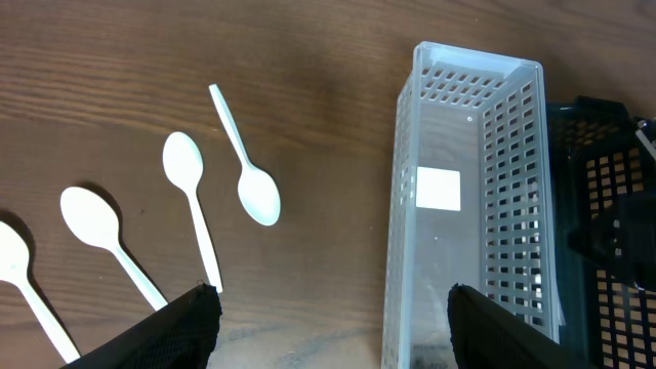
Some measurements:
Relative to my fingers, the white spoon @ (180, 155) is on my left.
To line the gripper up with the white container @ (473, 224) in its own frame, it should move 15.8 centimetres right and 12.9 centimetres down.
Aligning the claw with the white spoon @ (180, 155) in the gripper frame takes 15.3 centimetres left and 5.0 centimetres down.
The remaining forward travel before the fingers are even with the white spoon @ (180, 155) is 24.7 centimetres.
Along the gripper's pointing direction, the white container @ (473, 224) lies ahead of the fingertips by 24.0 centimetres.
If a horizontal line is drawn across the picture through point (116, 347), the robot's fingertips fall above it.
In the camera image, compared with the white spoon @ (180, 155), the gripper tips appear lower.
